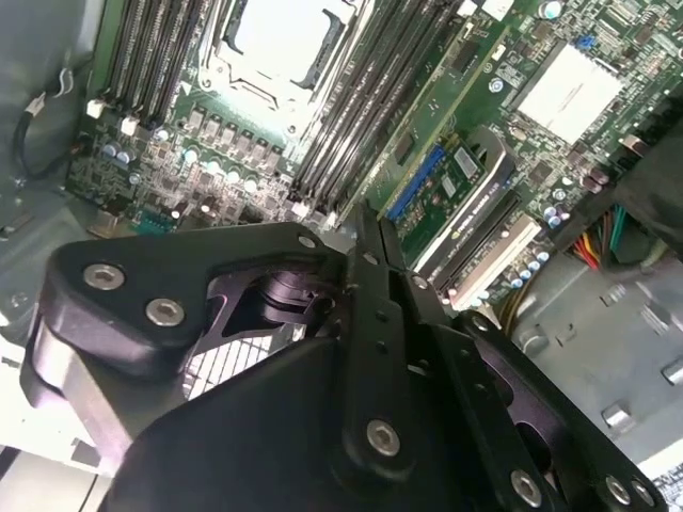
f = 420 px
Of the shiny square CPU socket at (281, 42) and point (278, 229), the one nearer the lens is point (278, 229).
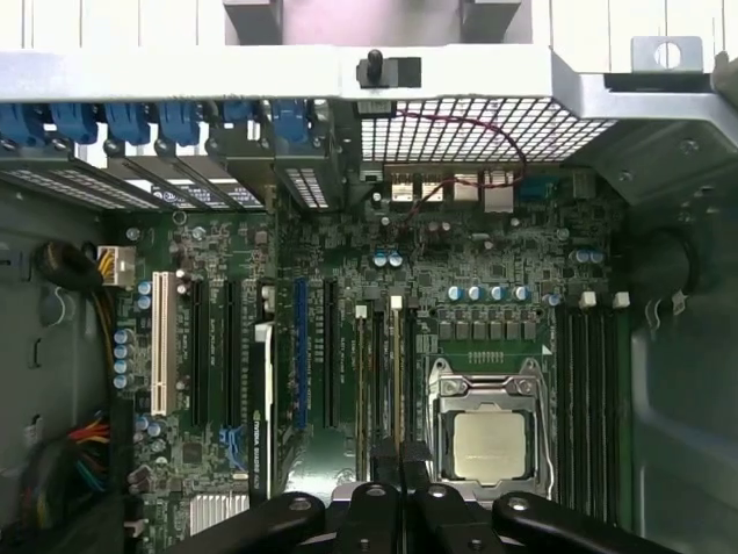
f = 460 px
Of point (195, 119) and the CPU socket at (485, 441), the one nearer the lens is point (195, 119).
